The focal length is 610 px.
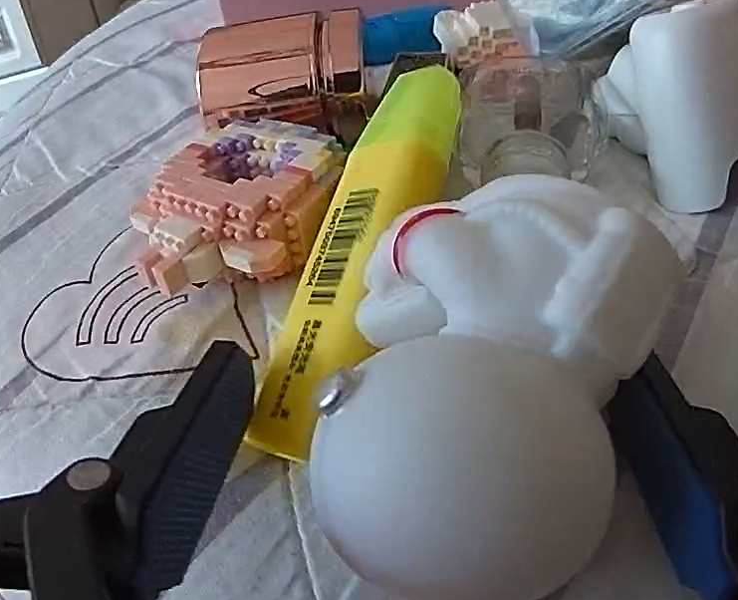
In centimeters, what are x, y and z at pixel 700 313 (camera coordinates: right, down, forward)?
(7.4, 0.5, 12.4)

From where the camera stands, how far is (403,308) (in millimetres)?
98

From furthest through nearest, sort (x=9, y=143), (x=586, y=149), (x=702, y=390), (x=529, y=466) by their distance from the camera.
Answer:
(x=9, y=143), (x=586, y=149), (x=702, y=390), (x=529, y=466)

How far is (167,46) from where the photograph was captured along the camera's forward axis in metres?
0.276

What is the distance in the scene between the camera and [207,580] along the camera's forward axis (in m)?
0.103

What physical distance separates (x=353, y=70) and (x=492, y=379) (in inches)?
4.78

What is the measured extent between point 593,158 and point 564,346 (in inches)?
4.13

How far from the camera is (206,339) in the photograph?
0.141m

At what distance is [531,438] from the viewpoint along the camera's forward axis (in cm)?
7.7

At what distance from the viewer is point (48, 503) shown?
7.2 centimetres

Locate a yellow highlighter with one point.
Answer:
(370, 223)

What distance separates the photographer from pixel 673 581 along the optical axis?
8.7 centimetres

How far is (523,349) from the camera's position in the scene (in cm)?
8.4

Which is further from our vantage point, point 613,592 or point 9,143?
point 9,143

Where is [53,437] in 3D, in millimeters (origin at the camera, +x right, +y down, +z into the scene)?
(-73, 34, 127)

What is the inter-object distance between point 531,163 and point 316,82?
6.8cm

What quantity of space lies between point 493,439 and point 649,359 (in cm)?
3.7

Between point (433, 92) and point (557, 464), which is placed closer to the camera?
point (557, 464)
